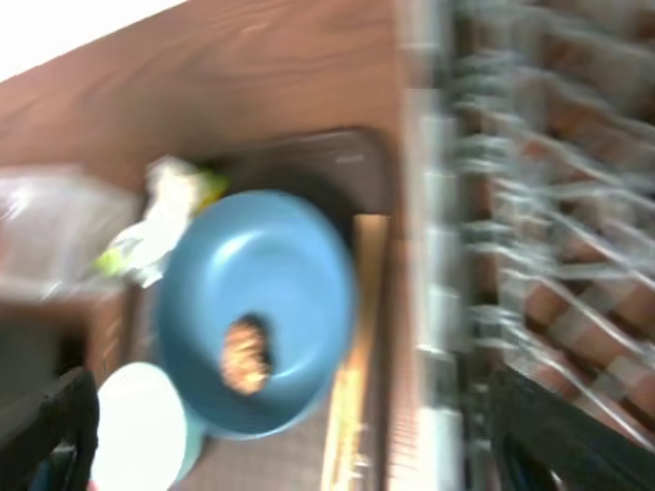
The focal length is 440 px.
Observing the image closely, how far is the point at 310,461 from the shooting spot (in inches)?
14.31

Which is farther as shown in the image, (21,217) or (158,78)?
(21,217)

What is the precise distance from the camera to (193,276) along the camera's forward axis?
1.389 feet

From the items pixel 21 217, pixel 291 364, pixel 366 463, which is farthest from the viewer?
pixel 21 217

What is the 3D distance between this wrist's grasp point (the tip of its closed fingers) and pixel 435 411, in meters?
0.17

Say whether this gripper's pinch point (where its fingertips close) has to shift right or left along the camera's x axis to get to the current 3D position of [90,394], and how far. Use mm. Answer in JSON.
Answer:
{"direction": "left", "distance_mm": 44}

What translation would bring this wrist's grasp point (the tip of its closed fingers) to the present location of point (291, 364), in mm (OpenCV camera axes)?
(-25, 69, 289)

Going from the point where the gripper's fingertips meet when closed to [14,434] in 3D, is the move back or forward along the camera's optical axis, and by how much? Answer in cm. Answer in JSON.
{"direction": "back", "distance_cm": 2.6}

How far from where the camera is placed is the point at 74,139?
0.59m

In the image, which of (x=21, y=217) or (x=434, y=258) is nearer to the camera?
(x=434, y=258)

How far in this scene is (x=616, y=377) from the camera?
28.8cm

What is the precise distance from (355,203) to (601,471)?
0.33 metres

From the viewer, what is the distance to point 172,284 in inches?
16.30

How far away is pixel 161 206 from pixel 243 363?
7.21 inches

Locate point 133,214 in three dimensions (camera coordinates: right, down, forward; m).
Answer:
(-0.223, -0.035, 0.492)

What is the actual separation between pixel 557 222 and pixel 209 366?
310 millimetres

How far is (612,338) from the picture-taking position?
0.29 meters

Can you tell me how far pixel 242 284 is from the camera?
419 mm

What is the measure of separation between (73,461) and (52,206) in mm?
606

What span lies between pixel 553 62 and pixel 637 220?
0.13 meters

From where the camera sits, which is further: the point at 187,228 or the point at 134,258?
the point at 134,258

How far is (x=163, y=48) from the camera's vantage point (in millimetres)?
546

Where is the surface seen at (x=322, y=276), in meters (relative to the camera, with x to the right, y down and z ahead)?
(-0.005, 0.026, 0.380)

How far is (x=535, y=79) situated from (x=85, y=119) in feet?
1.83

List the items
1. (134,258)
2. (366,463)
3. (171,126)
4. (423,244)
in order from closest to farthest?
1. (423,244)
2. (366,463)
3. (134,258)
4. (171,126)

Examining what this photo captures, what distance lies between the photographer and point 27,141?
25.60 inches

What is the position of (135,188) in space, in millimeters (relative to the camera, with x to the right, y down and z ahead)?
(-232, -68, 519)
